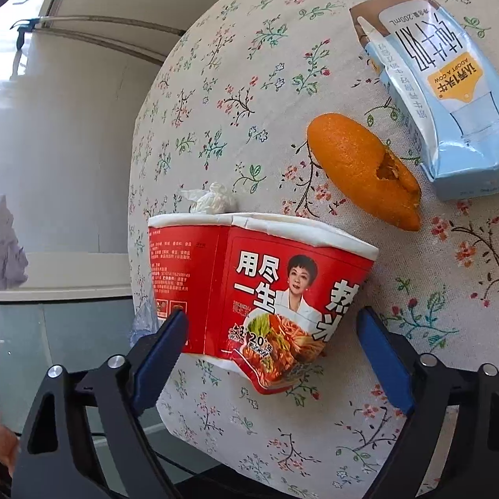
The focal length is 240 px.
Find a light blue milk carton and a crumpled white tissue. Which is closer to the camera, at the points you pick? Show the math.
Light blue milk carton: at (454, 94), depth ≈ 6.3 cm
Crumpled white tissue: at (214, 200), depth ≈ 17.6 cm
Depths: 6.3 < 17.6
Closer: light blue milk carton
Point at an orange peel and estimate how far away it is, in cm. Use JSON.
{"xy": [360, 169], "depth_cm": 9.2}
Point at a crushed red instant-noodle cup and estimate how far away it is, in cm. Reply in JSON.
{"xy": [273, 287], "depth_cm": 12.1}
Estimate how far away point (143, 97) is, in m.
0.593
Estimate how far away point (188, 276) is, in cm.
13.9
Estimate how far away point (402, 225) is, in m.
0.086
